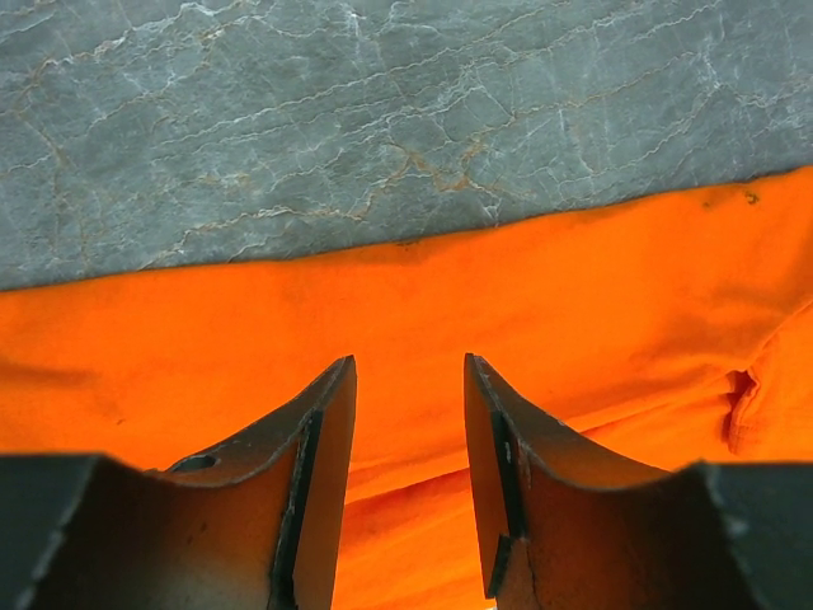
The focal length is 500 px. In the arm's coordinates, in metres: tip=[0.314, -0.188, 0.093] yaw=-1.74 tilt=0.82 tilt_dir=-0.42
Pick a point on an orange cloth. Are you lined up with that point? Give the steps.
Orange cloth: at (651, 318)
Going straight down, the gripper lands at: (366, 333)
Gap right in the picture ≈ 0.150 m
Gap up in the picture ≈ 0.002 m
Picture right, in the arm's axes = (cos(yaw), sin(yaw)) = (cos(-1.74), sin(-1.74)) = (-0.168, -0.986)
Picture up, in the arm's axes = (-sin(yaw), cos(yaw)) = (0.986, -0.168)
Move = gap right × picture right + gap up × picture up = 0.150 × (-0.168, -0.986) + 0.002 × (0.986, -0.168) = (-0.023, -0.148) m
Goal = tip + move = (0.314, -0.188) + (-0.023, -0.148) = (0.291, -0.336) m
Distance to move = √((-0.023)² + (-0.148)²) = 0.150 m
Lined up (within 0.02 m)? 0.150 ≥ 0.02, so no
